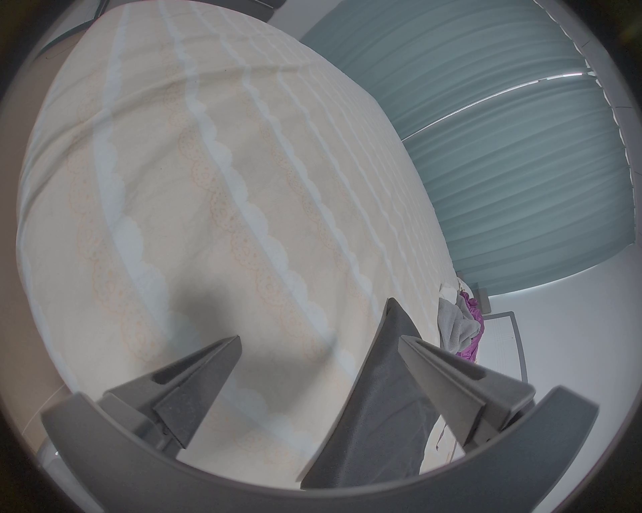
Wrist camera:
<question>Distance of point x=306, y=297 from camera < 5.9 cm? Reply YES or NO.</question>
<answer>NO.</answer>
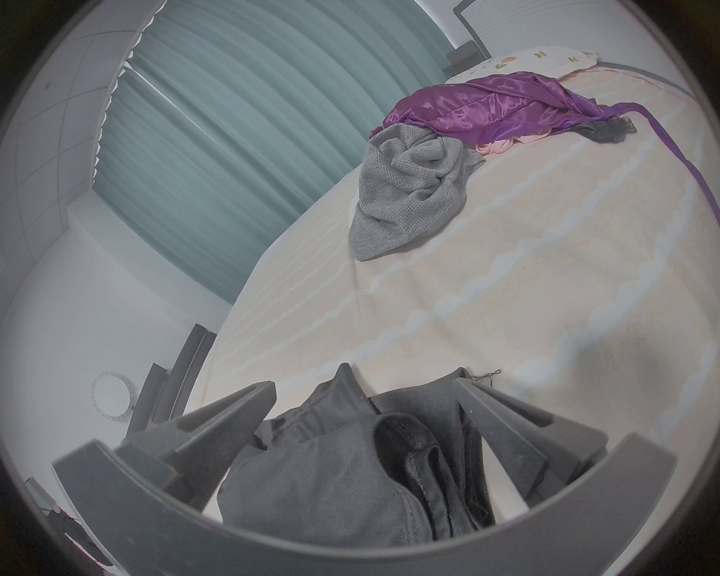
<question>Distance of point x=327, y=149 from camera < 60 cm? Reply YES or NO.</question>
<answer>NO.</answer>
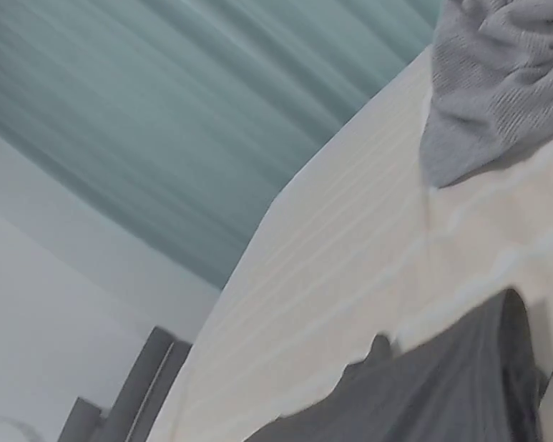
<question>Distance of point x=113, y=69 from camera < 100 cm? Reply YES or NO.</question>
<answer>NO.</answer>
